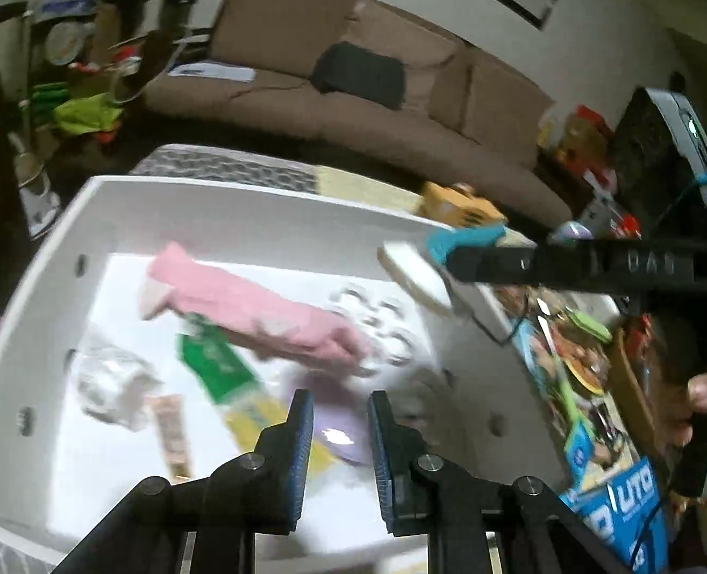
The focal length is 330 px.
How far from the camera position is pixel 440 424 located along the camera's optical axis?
300 millimetres

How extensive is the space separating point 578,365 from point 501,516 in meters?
0.447

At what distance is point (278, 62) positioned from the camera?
1.201 meters

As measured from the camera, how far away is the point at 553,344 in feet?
1.287

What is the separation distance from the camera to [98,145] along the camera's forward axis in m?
0.912

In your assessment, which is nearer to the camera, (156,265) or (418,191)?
(156,265)

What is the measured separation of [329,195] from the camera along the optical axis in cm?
53.9

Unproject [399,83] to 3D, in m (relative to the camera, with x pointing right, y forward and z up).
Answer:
(0.204, 1.238, 0.888)

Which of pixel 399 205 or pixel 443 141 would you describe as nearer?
pixel 399 205

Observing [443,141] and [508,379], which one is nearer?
[508,379]

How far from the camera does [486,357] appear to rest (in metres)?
0.289

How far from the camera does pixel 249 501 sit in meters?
0.061

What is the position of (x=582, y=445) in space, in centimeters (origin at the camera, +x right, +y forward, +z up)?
(30.8, 32.4, -20.1)

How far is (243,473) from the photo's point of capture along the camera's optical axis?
68 mm

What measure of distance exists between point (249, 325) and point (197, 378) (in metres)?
0.065

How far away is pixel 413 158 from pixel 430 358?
2.958ft

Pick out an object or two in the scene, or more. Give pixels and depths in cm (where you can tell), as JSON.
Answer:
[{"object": "brown sofa", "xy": [349, 100], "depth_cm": 112.2}, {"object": "suction-cup hook", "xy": [413, 278]}]

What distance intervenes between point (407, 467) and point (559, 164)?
1.947m
